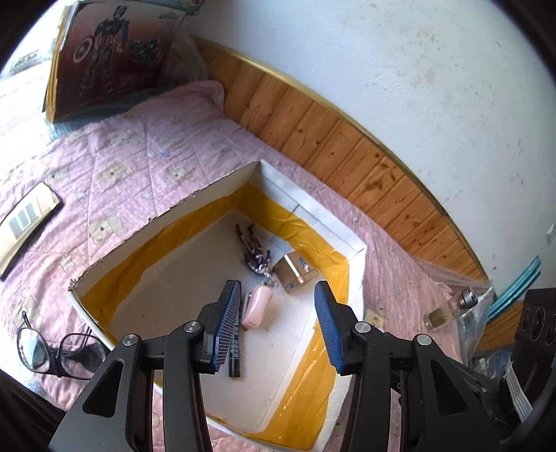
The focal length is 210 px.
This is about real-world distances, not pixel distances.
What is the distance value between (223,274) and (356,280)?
193 millimetres

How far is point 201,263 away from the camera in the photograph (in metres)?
0.295

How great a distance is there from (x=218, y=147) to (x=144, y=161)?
0.210 m

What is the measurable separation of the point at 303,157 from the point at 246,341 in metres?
0.585

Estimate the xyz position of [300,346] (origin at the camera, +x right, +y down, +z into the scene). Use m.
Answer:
(0.037, 0.173, 0.285)

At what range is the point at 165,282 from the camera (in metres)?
0.247

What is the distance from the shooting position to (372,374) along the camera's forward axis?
0.167 ft

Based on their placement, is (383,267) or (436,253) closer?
(383,267)

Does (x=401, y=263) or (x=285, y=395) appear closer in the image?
(x=285, y=395)

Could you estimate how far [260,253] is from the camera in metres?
0.351

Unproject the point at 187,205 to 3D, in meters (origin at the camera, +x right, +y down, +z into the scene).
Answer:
(-0.087, -0.025, 0.200)

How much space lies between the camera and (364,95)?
505 millimetres

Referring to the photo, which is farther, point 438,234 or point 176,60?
point 438,234

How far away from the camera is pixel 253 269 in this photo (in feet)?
1.084

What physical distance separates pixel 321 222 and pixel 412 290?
486 millimetres

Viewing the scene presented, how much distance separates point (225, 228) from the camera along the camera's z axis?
1.176ft

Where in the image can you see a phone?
(25, 218)

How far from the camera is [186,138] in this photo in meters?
0.473
